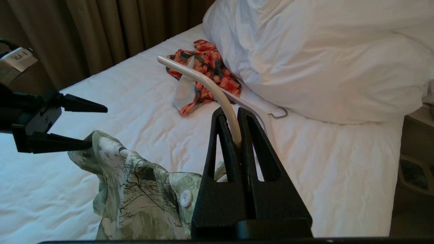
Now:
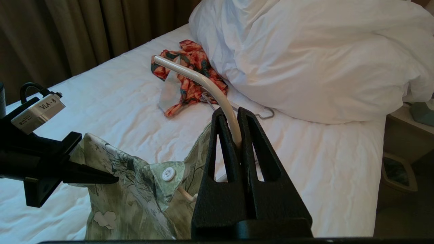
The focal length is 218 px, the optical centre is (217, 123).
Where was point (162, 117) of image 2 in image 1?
[176, 115]
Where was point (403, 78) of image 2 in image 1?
[423, 78]
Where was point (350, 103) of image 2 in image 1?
[366, 103]
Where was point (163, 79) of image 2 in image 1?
[178, 78]
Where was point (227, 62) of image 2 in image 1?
[241, 62]
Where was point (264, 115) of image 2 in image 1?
[277, 114]
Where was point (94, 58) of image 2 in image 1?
[110, 58]
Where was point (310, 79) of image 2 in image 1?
[324, 78]
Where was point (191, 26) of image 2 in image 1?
[205, 26]
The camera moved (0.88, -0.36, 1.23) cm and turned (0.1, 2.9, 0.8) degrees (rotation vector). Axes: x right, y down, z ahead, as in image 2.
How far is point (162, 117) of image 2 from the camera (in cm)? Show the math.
Same point in image 1: (176, 115)
Lens distortion: small
Corrected for the turn = (176, 115) rotated by (-0.1, -2.9, -0.8) degrees = (164, 116)
Parallax in x = 164 - 162 = 2 px, too small to triangulate
Estimated depth ≈ 79.3 cm
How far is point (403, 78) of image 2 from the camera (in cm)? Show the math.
Same point in image 1: (423, 78)
Lens distortion: small
Corrected for the turn = (423, 78) rotated by (-0.1, -2.9, -0.8) degrees = (402, 78)
Parallax in x = 402 - 403 = -1 px, too small to triangulate
Estimated depth ≈ 78.9 cm
